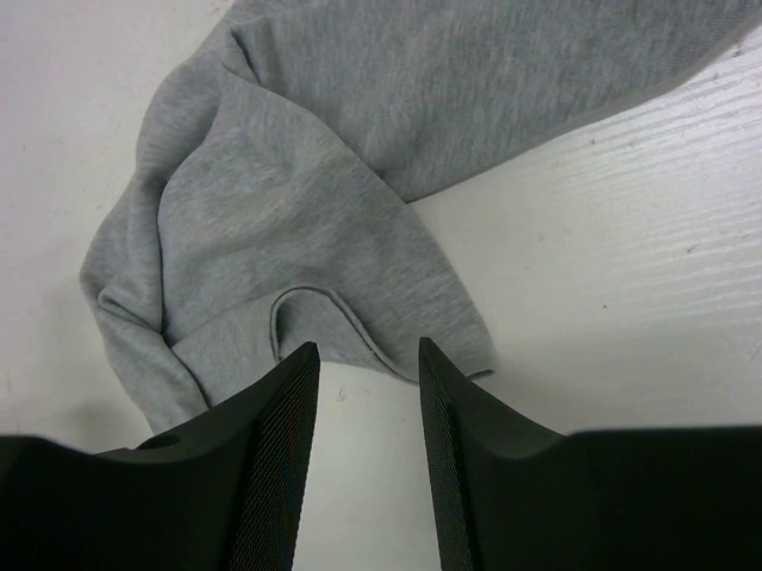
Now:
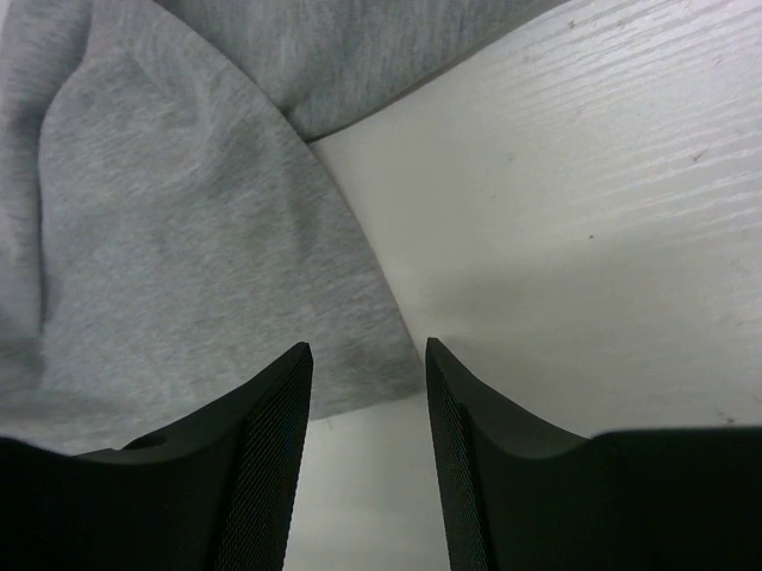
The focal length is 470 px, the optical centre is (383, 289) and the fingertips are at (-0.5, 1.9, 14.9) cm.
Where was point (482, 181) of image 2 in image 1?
[519, 254]
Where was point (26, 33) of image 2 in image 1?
[162, 118]
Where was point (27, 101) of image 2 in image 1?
[156, 169]
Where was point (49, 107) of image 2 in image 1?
[173, 173]
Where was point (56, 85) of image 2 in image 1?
[180, 156]
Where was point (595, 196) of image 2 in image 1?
[609, 274]
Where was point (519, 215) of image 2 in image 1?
[547, 284]
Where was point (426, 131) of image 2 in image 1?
[476, 210]
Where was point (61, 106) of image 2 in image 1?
[185, 172]
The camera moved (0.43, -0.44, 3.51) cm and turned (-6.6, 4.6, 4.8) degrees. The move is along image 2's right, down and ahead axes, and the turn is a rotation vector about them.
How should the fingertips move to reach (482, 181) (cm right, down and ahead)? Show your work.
Match in image 1: (519, 254)
Lens distortion: small
Corrected for the turn = (519, 254) rotated by (6.6, -4.6, -4.8) degrees = (475, 190)
Parallax in y = 190 - 181 = 9 px, too small to triangulate
Depth: about 14.3 cm
Right of the camera = (x - centre x) * depth / focal length = (482 - 383) * 14.3 / 470 = 3.0 cm
Down from the camera = (y - centre y) * depth / focal length = (181 - 289) * 14.3 / 470 = -3.3 cm
From the fingertips = (right, down, depth) - fingertips = (3.0, -3.3, 14.3) - (-0.5, 1.9, 14.9) = (3.5, -5.2, -0.6) cm
Between the fingers? no
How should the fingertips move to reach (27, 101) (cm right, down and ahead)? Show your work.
Match in image 1: (156, 169)
Lens distortion: small
Corrected for the turn = (156, 169) rotated by (6.6, -4.6, -4.8) degrees = (86, 125)
Parallax in x = 86 - 27 = 59 px
Pixels from centre = 86 - 383 = -297 px
Depth = (focal length * move right - pixels from centre * move ahead) / parallax = (470 * 0.43 - (-297) * 3.51) / 59 = (202.1 - (-1042.47)) / 59 = 1244.57 / 59 = 21.1 cm
Right of the camera: about -16.2 cm
Down from the camera: about -8.5 cm
From the fingertips = (right, down, depth) - fingertips = (-16.2, -8.5, 21.1) - (-0.5, 1.9, 14.9) = (-15.7, -10.4, 6.2) cm
Between the fingers? no
